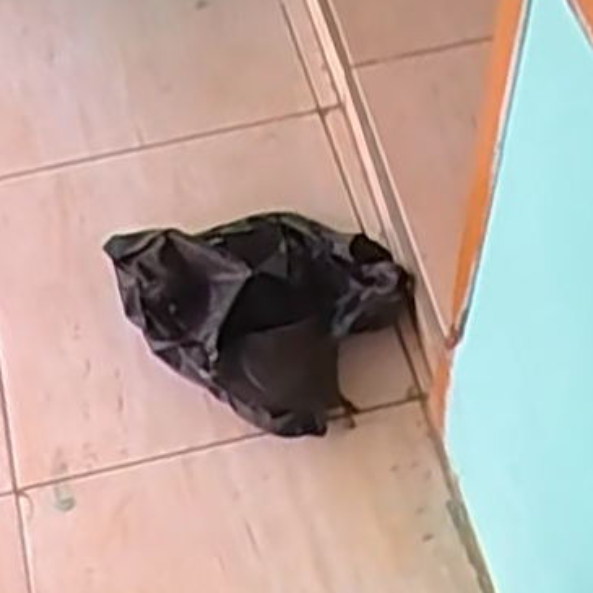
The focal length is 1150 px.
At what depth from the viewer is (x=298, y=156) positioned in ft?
4.453

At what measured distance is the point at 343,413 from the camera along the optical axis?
1.097m

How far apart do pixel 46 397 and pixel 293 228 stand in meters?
0.309

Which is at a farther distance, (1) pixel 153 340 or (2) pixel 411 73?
(2) pixel 411 73

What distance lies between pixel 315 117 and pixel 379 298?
331 millimetres

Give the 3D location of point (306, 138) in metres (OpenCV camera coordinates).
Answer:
(0.011, -0.182, 1.378)

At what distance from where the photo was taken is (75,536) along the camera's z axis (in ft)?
3.381

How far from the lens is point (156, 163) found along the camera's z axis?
1338 millimetres

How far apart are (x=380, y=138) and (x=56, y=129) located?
39.7 cm

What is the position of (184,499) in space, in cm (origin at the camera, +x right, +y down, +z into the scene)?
(-10.4, 18.7, 104.1)

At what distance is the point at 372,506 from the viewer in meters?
1.036

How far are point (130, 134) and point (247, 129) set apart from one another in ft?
0.495

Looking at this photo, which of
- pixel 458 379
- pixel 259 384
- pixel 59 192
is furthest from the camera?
pixel 59 192

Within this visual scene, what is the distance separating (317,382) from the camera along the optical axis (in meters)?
1.087

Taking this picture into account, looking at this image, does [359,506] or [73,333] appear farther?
[73,333]

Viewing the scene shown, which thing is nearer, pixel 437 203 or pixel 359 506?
pixel 359 506

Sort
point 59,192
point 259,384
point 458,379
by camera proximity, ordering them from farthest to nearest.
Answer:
point 59,192, point 259,384, point 458,379

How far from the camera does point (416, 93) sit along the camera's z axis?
1290 millimetres

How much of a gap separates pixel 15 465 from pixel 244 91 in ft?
1.896

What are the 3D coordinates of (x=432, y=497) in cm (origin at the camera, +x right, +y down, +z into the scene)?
(12.6, 18.5, 104.4)

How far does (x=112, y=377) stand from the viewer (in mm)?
1116

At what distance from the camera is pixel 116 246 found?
1122 millimetres

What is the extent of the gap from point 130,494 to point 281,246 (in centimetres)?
29.8
